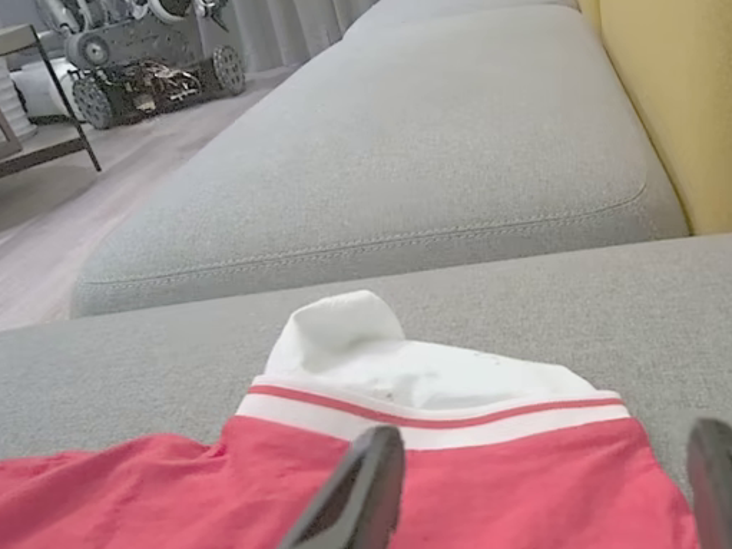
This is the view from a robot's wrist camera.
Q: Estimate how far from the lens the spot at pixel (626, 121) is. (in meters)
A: The camera is 0.73 meters from the spot at pixel (626, 121).
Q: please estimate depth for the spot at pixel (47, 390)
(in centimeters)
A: Its depth is about 40 centimeters.
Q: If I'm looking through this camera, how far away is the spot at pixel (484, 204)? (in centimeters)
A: I'd estimate 60 centimeters.
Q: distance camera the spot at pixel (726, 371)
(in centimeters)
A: About 25 centimeters from the camera.
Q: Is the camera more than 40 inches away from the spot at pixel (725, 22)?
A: Nope
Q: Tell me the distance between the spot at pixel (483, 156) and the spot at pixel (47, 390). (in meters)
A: The distance is about 0.40 meters.
